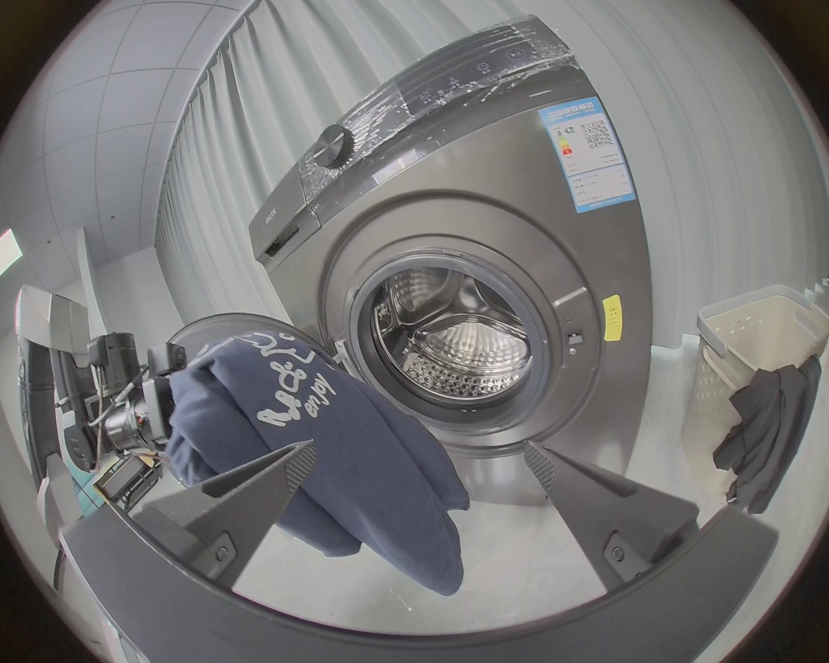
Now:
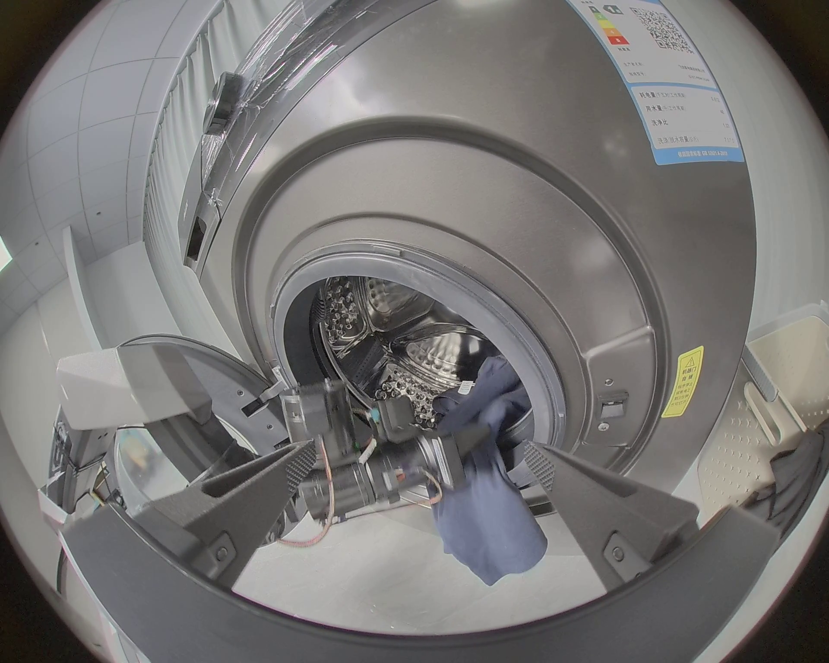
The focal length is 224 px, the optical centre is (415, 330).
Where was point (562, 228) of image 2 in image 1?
[535, 243]
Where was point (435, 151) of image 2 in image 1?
[479, 208]
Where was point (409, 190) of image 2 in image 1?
[465, 224]
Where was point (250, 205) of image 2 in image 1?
[354, 220]
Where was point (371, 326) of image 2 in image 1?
[398, 321]
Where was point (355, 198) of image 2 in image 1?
[435, 225]
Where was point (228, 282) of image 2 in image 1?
[311, 273]
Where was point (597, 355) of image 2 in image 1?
[560, 304]
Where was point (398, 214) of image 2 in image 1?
[458, 235]
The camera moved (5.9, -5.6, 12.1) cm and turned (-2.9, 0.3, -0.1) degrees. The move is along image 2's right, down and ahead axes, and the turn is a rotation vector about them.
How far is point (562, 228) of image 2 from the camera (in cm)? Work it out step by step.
In image 1: (535, 243)
Lens distortion: too large to triangulate
Depth ≈ 8.5 cm
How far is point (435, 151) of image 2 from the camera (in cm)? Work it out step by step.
In image 1: (479, 208)
Lens distortion: too large to triangulate
Depth ≈ 9.0 cm
